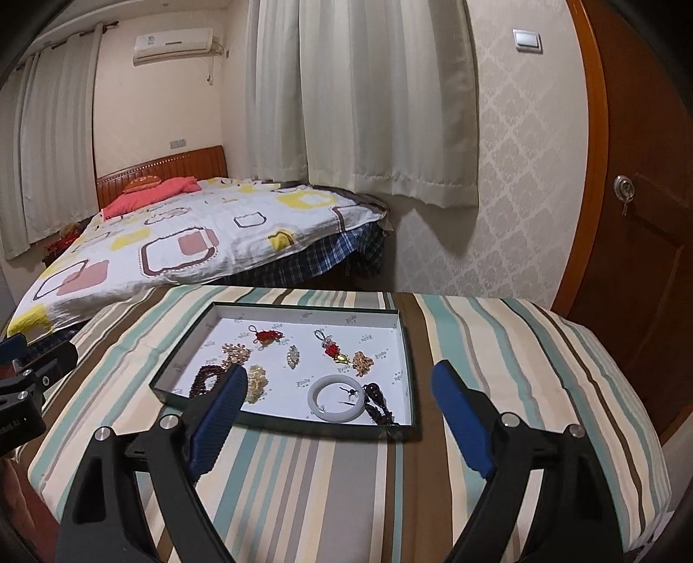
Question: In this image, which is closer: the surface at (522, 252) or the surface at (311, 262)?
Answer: the surface at (522, 252)

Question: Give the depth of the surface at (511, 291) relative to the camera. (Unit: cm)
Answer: 74.7 cm

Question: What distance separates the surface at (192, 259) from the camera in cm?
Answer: 69.8 cm

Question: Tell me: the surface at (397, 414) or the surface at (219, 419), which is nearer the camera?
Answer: the surface at (219, 419)

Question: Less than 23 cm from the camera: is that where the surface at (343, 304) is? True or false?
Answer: false

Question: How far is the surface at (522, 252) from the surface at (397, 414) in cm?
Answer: 69.2 cm

